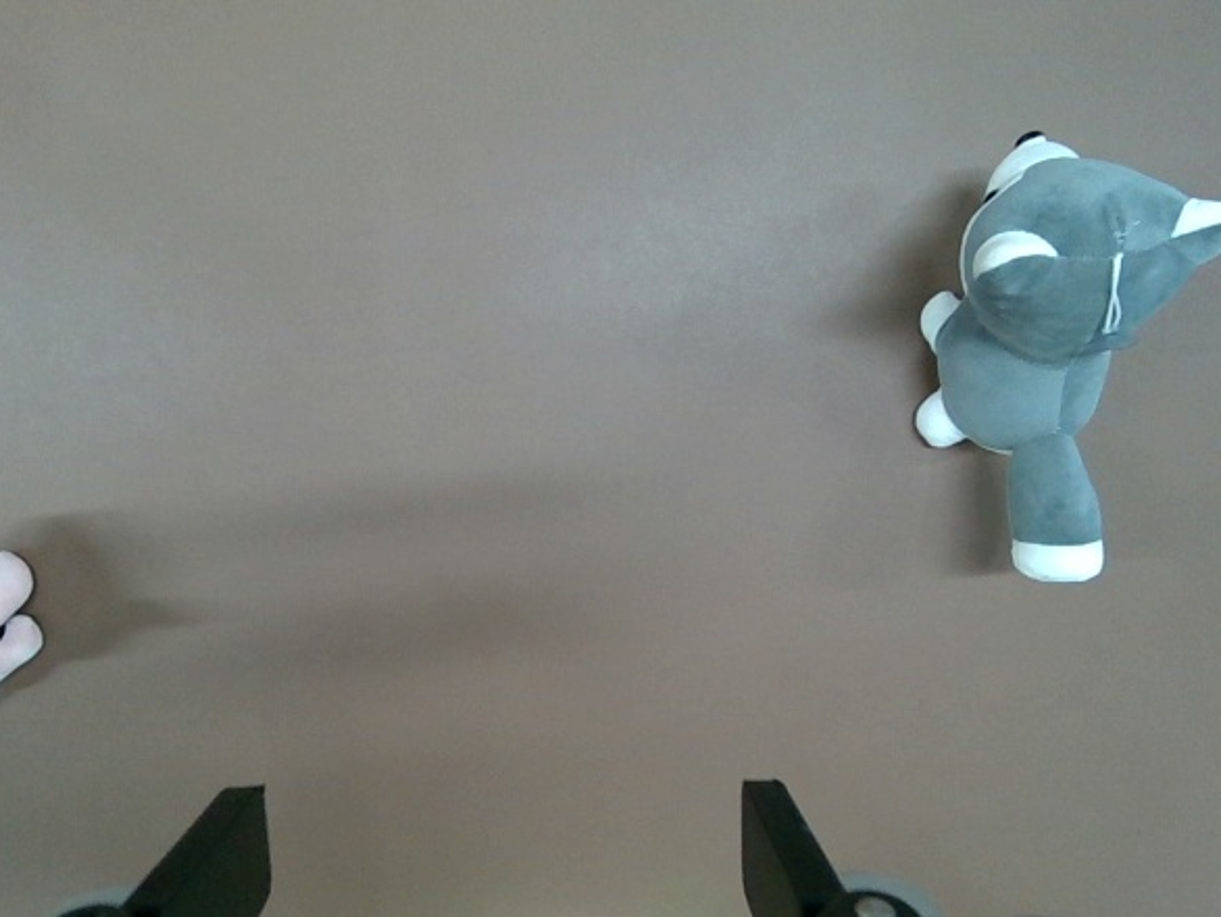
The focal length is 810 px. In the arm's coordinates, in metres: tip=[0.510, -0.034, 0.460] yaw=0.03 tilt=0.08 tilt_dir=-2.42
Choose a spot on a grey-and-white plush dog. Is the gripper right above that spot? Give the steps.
Grey-and-white plush dog: pixel (1080, 244)
Spot straight below the gripper: (576, 481)
Gap right in the image ≈ 0.281 m
Gap up in the image ≈ 0.150 m
Image right, in the arm's axes = (cos(yaw), sin(yaw)) = (cos(0.03), sin(0.03)) = (1.000, 0.030)
Image up, in the arm's axes = (-sin(yaw), cos(yaw)) = (-0.030, 1.000)
Move = gap right × image right + gap up × image up = 0.281 × (1.000, 0.030) + 0.150 × (-0.030, 1.000) = (0.277, 0.158) m
Target = tip + move = (0.510, -0.034) + (0.277, 0.158) = (0.787, 0.124) m
Distance to move = √(0.277² + 0.158²) = 0.319 m
Lined up (within 0.02 m)? 0.319 ≥ 0.02, so no
